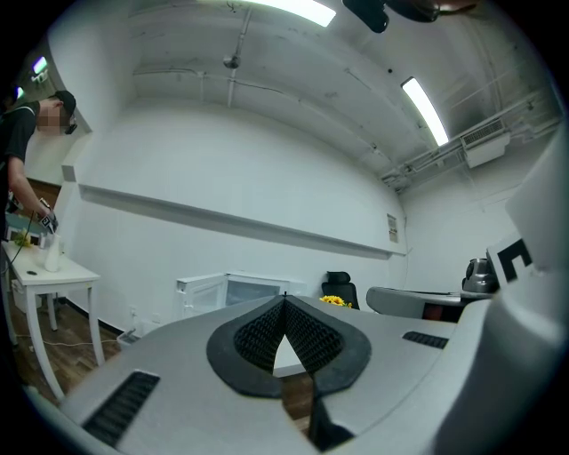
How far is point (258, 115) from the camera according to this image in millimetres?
1594

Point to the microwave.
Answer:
[227,291]

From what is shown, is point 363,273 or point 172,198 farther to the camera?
point 363,273

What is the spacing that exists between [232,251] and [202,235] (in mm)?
338

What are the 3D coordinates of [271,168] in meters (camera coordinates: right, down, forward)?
(-0.147, -0.711, 1.477)

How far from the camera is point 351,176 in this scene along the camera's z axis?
6.728 ft

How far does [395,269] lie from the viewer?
2.265 metres

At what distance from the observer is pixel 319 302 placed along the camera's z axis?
0.307 ft

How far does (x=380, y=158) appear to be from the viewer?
206.3 centimetres

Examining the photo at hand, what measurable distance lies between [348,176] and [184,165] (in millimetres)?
2261

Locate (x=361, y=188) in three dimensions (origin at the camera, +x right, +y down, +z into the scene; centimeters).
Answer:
(133.2, -70.4, 208.6)

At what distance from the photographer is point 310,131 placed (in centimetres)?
183.8

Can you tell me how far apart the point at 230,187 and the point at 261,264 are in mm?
852

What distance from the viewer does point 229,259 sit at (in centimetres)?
125.3

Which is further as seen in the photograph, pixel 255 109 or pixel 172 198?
pixel 255 109

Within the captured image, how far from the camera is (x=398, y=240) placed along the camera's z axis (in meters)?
2.354

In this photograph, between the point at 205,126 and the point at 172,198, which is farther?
the point at 205,126

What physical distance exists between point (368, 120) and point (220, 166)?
7.552 ft
